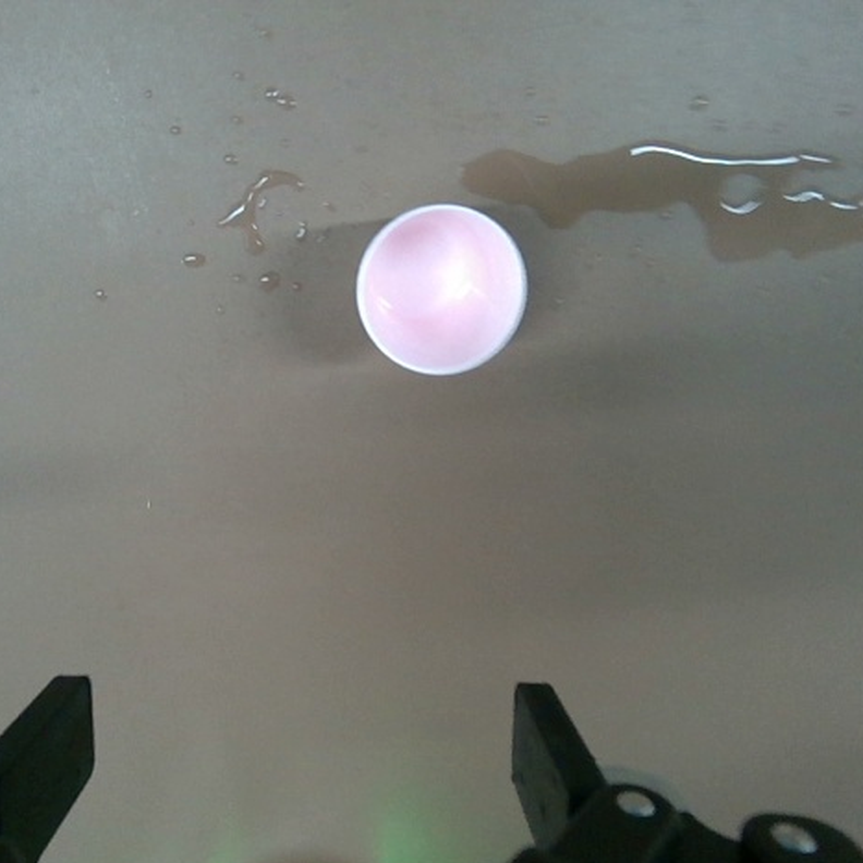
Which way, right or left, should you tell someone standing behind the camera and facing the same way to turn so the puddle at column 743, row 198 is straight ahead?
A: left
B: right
B
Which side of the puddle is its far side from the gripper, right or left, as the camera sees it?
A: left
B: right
B
